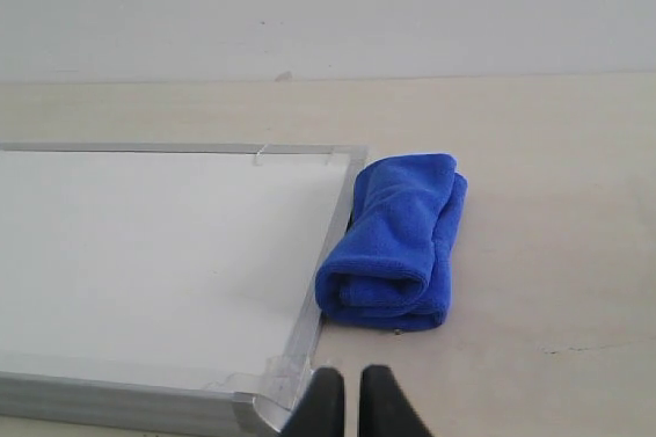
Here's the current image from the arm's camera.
Measure the gap from the fingertips to the whiteboard at (x=152, y=267). Tell me briefly.
Answer: 34.4 centimetres, roughly.
Measure the gap from the fingertips to the blue cloth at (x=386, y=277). Tell me briefly.
Answer: 21.3 centimetres, roughly.
